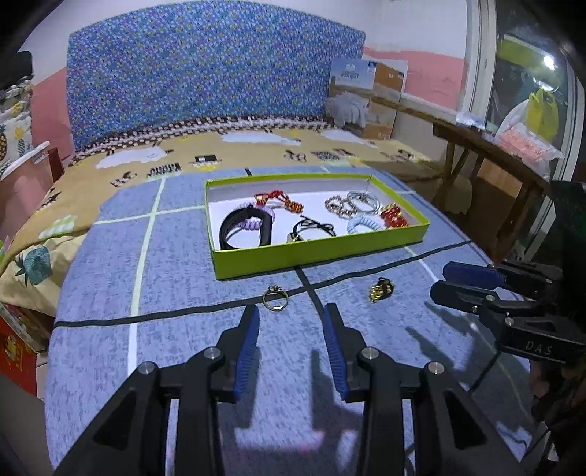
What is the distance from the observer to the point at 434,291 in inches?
5.51

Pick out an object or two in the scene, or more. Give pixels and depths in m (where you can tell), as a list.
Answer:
- small ring (275,297)
- wooden table (487,146)
- green tray (329,254): 0.223 m

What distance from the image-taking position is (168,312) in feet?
0.526

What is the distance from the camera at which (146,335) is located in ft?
0.461

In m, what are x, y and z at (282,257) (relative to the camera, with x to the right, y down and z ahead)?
(-0.006, 0.006, 0.203)

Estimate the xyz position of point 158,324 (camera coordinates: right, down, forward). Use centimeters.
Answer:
(-10.3, 5.8, 15.0)

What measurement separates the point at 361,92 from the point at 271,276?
1323 millimetres

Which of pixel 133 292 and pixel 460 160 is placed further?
pixel 460 160

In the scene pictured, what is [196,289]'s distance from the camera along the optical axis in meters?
0.184

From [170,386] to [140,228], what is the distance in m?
0.241

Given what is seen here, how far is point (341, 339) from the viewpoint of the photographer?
0.088 meters

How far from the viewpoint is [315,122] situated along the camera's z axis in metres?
1.310

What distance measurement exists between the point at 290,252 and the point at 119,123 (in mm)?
1350

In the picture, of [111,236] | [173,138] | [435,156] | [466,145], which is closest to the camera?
[111,236]

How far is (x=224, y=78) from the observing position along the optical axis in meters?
0.968

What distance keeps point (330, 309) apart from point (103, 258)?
0.244 m

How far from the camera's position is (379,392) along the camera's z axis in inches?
2.20

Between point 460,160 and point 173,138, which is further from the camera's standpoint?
point 173,138
